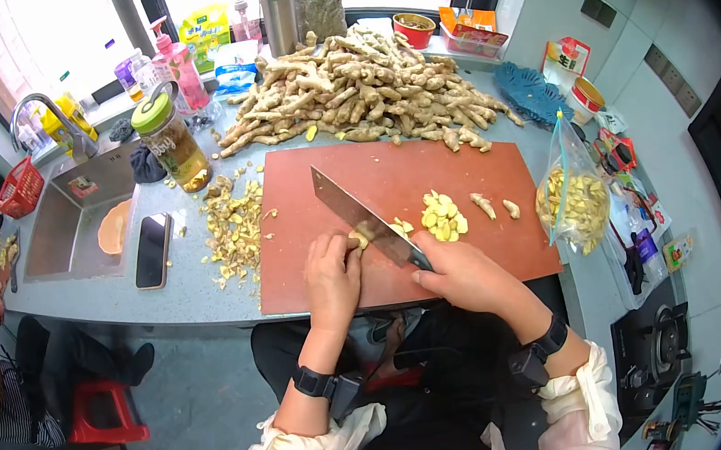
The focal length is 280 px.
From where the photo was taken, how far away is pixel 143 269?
39.5 cm

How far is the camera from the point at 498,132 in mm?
573

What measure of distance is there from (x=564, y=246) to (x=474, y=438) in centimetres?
41.5

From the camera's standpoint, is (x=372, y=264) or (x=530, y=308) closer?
(x=530, y=308)

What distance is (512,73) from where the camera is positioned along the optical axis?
67.0 cm

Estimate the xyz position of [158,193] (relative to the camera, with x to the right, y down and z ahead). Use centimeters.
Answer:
(-42.0, -6.9, 47.1)

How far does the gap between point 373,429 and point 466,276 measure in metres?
0.32

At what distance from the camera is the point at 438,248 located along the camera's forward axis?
0.999 feet

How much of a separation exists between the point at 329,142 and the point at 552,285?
537 mm

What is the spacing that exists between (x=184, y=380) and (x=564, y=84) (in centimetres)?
189.7

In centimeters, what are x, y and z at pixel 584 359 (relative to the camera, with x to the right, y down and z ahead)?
(28.0, 16.1, 23.0)

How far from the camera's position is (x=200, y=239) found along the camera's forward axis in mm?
434

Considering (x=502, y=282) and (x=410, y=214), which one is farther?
(x=410, y=214)

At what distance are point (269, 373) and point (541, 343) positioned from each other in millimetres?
559

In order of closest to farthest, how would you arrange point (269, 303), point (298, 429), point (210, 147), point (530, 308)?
point (530, 308) < point (298, 429) < point (269, 303) < point (210, 147)

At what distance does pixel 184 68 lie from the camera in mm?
475

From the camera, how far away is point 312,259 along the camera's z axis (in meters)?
0.36

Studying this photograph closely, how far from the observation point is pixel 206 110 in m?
0.57

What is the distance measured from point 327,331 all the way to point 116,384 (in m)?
1.44

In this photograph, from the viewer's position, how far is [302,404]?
30.9cm

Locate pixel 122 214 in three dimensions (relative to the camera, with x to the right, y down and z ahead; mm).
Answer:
(-733, -40, 634)

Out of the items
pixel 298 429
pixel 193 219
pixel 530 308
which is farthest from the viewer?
pixel 193 219

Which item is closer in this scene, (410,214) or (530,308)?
(530,308)
